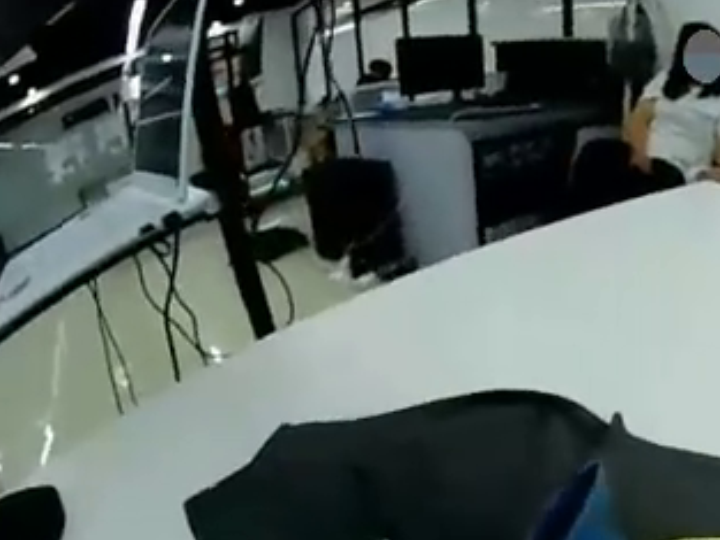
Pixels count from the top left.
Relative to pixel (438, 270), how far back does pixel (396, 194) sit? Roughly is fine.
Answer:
approximately 1.88 m
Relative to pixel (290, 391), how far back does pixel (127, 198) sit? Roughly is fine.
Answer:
approximately 0.25 m
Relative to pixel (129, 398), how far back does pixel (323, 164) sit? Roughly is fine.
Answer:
approximately 0.68 m
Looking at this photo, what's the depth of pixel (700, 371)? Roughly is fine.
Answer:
approximately 0.27 m
